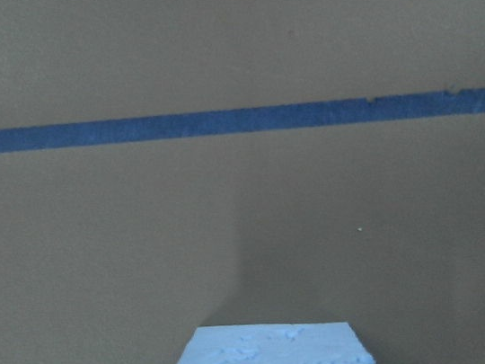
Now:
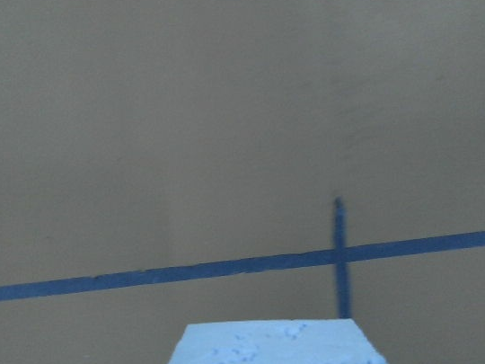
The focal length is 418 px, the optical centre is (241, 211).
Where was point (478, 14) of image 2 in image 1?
out of view
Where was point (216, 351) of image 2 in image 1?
moved
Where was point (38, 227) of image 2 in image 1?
[263, 15]
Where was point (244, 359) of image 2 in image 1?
moved
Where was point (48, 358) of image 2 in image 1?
[276, 231]
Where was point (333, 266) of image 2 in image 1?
out of view
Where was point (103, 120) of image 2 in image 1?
out of view
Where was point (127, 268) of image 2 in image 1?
[412, 86]
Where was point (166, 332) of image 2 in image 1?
[475, 197]
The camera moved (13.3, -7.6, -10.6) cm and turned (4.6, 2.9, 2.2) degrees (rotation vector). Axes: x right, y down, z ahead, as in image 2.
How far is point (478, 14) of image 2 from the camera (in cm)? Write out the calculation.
Match in image 1: out of view, so can't triangulate
Depth ≈ 28.2 cm
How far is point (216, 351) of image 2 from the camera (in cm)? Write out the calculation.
Match in image 1: it moved, so can't triangulate
Depth ≈ 12.7 cm
